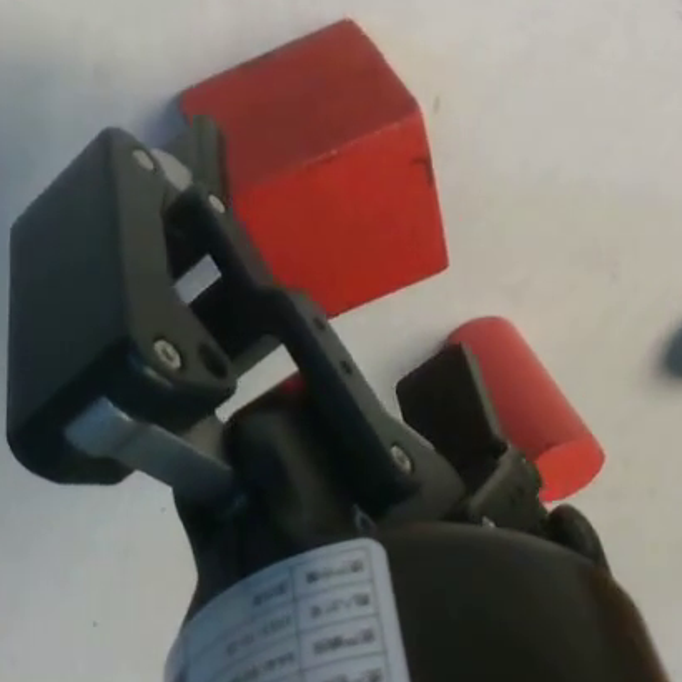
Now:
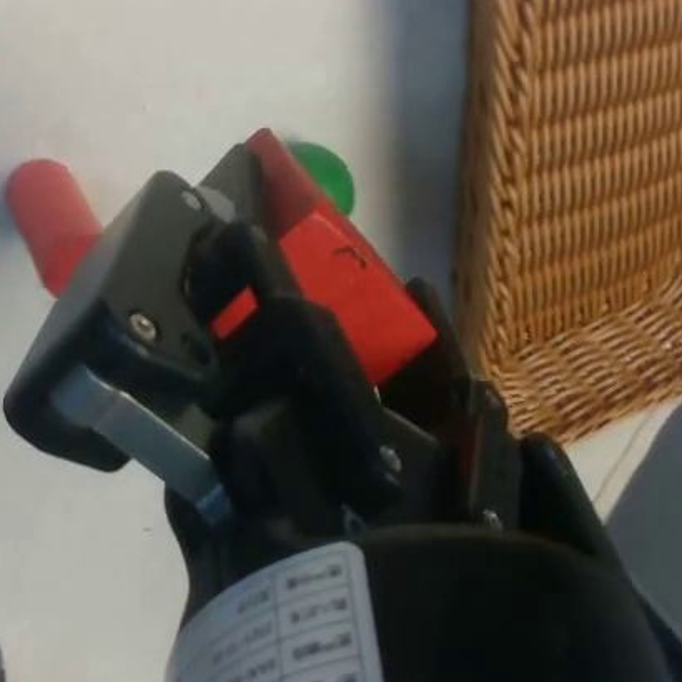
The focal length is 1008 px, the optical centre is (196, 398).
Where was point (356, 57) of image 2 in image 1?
out of view
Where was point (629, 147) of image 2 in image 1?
out of view
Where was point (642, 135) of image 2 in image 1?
out of view
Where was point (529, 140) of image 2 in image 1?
out of view
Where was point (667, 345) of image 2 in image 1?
out of view
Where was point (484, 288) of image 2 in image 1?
out of view
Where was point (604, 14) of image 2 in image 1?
out of view
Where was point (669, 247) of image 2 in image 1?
out of view
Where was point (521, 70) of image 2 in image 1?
out of view
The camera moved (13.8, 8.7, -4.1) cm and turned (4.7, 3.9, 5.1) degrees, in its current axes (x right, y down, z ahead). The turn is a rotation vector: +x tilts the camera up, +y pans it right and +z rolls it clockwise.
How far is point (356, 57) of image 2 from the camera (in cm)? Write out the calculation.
In image 1: out of view, so can't triangulate
Depth by eye ≈ 42.1 cm
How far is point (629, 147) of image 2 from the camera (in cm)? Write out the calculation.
In image 1: out of view, so can't triangulate
Depth by eye ≈ 49.0 cm
